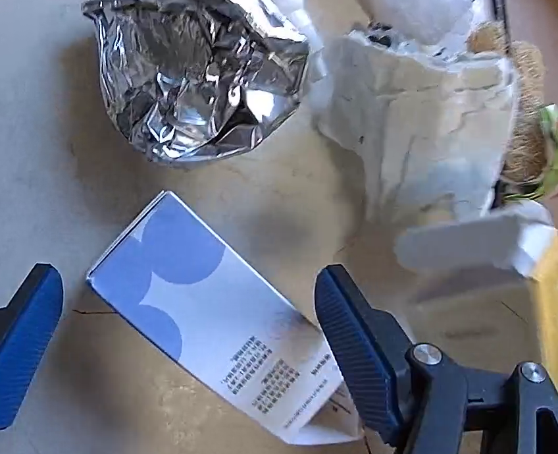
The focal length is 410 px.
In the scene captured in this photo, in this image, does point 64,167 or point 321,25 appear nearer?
point 64,167

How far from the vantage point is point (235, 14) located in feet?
0.371

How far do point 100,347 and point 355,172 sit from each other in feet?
0.412

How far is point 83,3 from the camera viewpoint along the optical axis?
0.122m

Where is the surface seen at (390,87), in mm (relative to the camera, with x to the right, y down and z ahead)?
(37, -43, 122)

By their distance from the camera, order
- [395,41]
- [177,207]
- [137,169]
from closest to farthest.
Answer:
[177,207] → [137,169] → [395,41]

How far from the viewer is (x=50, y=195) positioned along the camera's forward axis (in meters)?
0.128

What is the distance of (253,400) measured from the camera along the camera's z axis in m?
0.118

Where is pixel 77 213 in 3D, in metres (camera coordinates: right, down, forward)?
(-0.071, -0.003, 0.132)

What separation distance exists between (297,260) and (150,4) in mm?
112

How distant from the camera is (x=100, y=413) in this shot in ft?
0.434

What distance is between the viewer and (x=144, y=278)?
0.349ft

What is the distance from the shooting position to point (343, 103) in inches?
5.69

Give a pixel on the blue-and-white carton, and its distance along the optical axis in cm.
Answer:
(193, 306), 11.2 cm

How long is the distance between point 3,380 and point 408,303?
169 mm

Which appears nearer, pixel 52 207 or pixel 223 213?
pixel 52 207

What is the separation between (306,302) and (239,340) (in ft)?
0.177

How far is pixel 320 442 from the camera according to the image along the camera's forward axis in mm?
127
